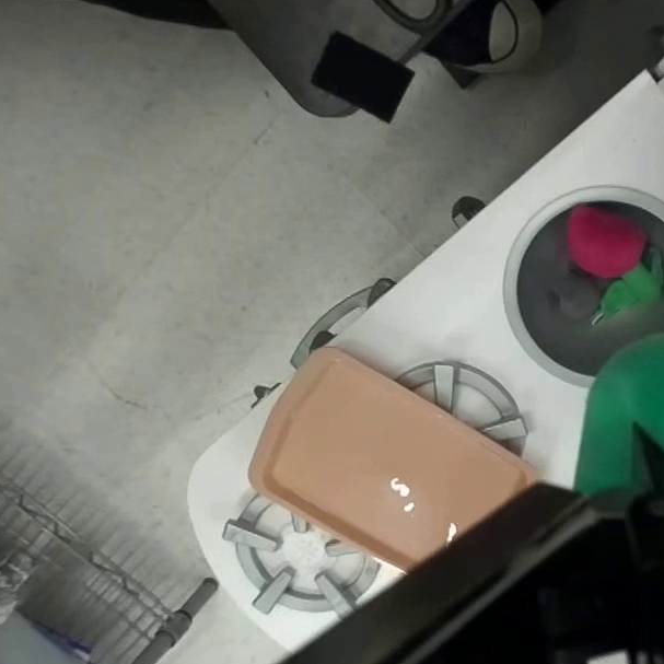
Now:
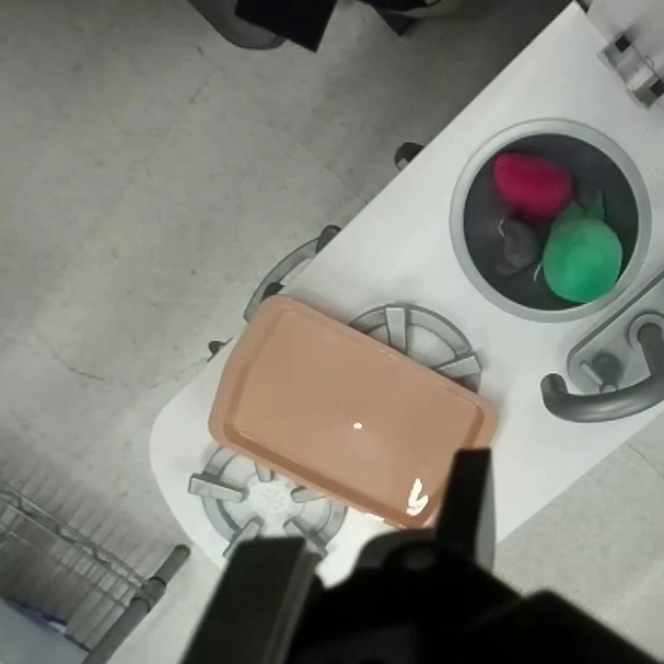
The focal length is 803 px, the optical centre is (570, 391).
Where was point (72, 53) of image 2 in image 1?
[145, 91]
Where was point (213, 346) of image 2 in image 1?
[259, 390]
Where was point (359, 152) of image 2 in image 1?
[414, 200]
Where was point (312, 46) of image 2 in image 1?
[385, 117]
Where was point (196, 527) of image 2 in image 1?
[226, 573]
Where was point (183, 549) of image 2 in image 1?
[211, 583]
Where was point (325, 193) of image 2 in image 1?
[379, 238]
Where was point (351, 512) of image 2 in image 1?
[384, 568]
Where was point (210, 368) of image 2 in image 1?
[254, 414]
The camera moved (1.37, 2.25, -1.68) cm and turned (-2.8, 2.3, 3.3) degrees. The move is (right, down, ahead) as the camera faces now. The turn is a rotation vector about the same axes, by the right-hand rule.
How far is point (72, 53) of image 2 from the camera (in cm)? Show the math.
Match in image 1: (145, 91)
Lens distortion: small
Without the rotation = (145, 91) rotated by (2.8, -2.3, -3.3) degrees = (75, 65)
Parallax in y = 65 - 53 = 12 px
Pixels from centre = 65 - 391 = -326 px
Depth = (focal length * move down - pixels from centre * move ahead) / parallax = (803 * 2.25 - (-326) * (-1.68)) / 12 = (1806.75 - 547.68) / 12 = 1259.07 / 12 = 104.9 cm
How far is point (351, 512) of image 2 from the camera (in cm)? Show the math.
Match in image 1: (384, 568)
Lens distortion: small
Without the rotation = (384, 568) rotated by (2.8, -2.3, -3.3) degrees = (361, 540)
Parallax in y = 540 - 512 = 28 px
Pixels from centre = 540 - 391 = 149 px
Depth = (focal length * move down - pixels from centre * move ahead) / parallax = (803 * 2.25 - 149 * (-1.68)) / 28 = (1806.75 - (-250.32)) / 28 = 2057.07 / 28 = 73.5 cm
